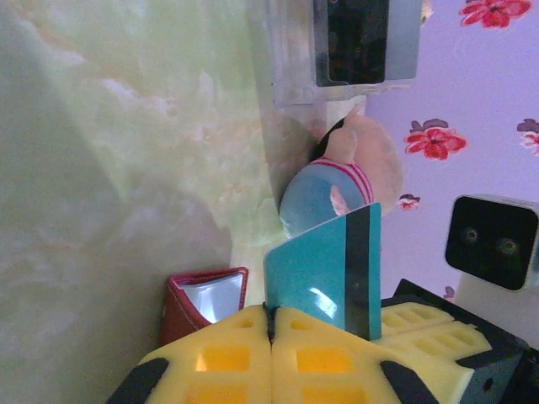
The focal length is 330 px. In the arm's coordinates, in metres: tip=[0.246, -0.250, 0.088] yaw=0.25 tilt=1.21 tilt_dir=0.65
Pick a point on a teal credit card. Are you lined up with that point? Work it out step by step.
Teal credit card: at (322, 273)
Going straight down, the gripper lands at: (272, 305)
Gap right in the picture: about 0.013 m
Gap up in the picture: about 0.007 m
Picture right, in the arm's axes = (cos(yaw), sin(yaw)) = (cos(0.25), sin(0.25)) = (0.969, 0.247)
Picture up, in the arm's axes = (-sin(yaw), cos(yaw)) = (-0.247, 0.969)
Move = gap right * picture right + gap up * picture up = 0.013 * (0.969, 0.247) + 0.007 * (-0.247, 0.969) = (0.011, 0.010) m
Target = tip + move = (0.246, -0.250) + (0.011, 0.010) = (0.257, -0.240) m
Length of the move = sqrt(0.011^2 + 0.010^2) = 0.015 m
Lined up (within 0.02 m)? 0.015 < 0.02, so yes
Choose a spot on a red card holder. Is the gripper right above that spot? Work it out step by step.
Red card holder: at (182, 319)
Going straight down, the gripper lands at: (272, 305)
Gap right in the picture: about 0.021 m (measured parallel to the ground, though from here the point appears left of the landing spot)
Gap up in the picture: about -0.025 m
Picture right, in the arm's axes = (cos(yaw), sin(yaw)) = (cos(0.25), sin(0.25)) = (0.969, 0.247)
Picture up, in the arm's axes = (-sin(yaw), cos(yaw)) = (-0.247, 0.969)
Move = gap right * picture right + gap up * picture up = 0.021 * (0.969, 0.247) + (-0.025) * (-0.247, 0.969) = (0.027, -0.019) m
Target = tip + move = (0.246, -0.250) + (0.027, -0.019) = (0.273, -0.269) m
Length of the move = sqrt(0.027^2 + (-0.019)^2) = 0.033 m
Lined up (within 0.02 m)? 0.033 >= 0.02, so no
